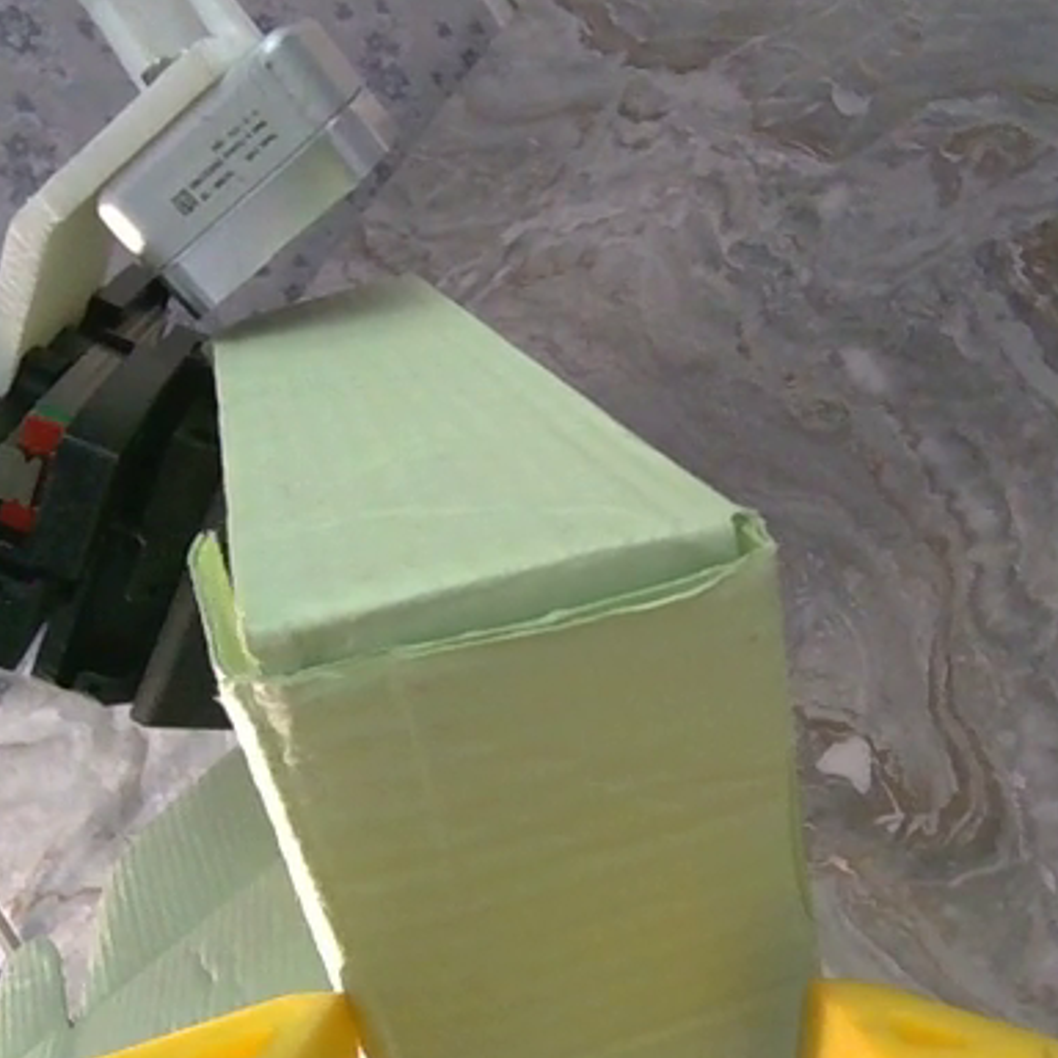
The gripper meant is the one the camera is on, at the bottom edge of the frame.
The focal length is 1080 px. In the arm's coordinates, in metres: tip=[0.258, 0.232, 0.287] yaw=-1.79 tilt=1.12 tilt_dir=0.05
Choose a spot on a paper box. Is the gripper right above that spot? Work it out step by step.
Paper box: at (541, 800)
Where the gripper would land: (580, 1039)
Offset right in the image ≈ 0.008 m, after correcting for the viewing angle (in raw pixels, the point is left of the landing spot)
Offset up in the image ≈ 0.012 m
Image right, in the arm's axes = (cos(yaw), sin(yaw)) = (cos(-1.79), sin(-1.79)) = (-0.217, -0.976)
Image up, in the arm's axes = (-sin(yaw), cos(yaw)) = (0.976, -0.217)
Move = offset right · image right + offset up · image up = 0.008 · (-0.217, -0.976) + 0.012 · (0.976, -0.217) = (0.010, -0.010) m
New position = tip + move = (0.258, 0.232) + (0.010, -0.010) = (0.268, 0.222) m
Length of the move = √(0.010² + (-0.010)²) = 0.014 m
Lined up (within 0.02 m)? 0.014 < 0.02, so yes
